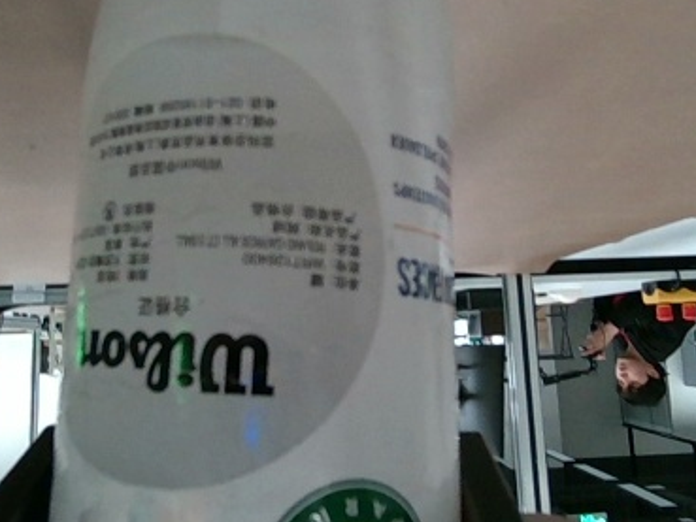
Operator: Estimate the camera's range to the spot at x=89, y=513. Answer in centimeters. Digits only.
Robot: 11.6
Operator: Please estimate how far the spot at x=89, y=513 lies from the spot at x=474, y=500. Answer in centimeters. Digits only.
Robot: 6.5
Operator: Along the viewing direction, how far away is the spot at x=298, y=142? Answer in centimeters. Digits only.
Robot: 12.0
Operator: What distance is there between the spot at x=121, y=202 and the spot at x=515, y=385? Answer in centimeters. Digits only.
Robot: 120.6
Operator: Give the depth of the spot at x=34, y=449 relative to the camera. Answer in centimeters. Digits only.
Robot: 14.0
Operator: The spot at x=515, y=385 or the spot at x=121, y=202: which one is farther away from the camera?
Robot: spot at x=515, y=385
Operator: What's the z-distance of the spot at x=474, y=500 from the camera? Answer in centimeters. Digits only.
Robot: 13.2
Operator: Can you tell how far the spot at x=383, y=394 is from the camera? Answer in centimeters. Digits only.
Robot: 12.0
